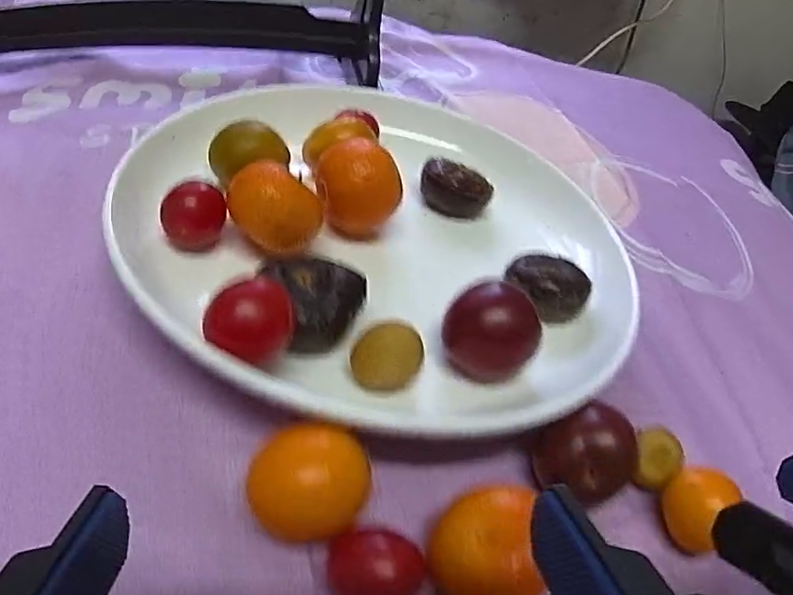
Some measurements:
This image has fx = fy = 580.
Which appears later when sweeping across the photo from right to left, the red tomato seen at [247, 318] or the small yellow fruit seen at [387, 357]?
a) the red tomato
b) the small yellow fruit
a
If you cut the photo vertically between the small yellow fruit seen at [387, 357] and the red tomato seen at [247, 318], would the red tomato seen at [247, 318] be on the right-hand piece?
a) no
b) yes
a
